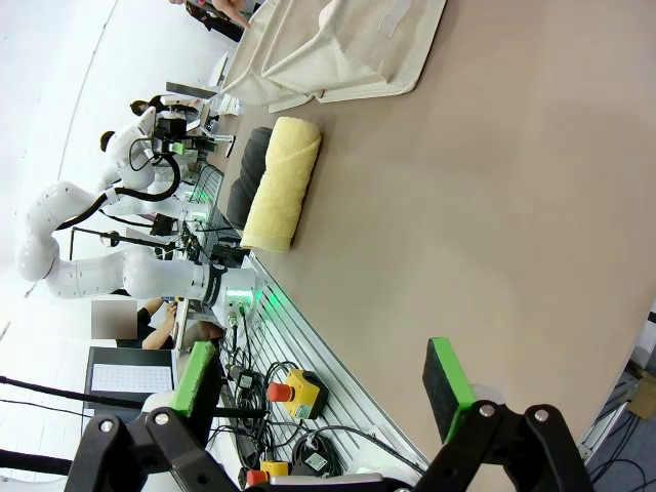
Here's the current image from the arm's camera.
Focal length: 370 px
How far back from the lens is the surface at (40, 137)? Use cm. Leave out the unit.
391.0
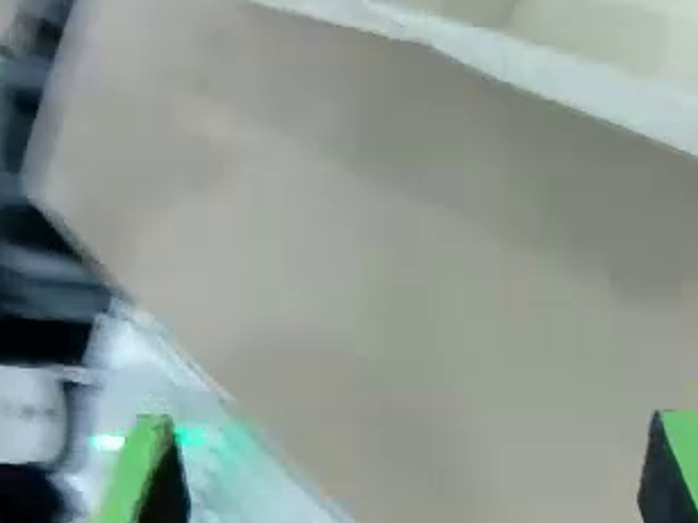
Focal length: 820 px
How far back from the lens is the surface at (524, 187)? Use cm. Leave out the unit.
48.6
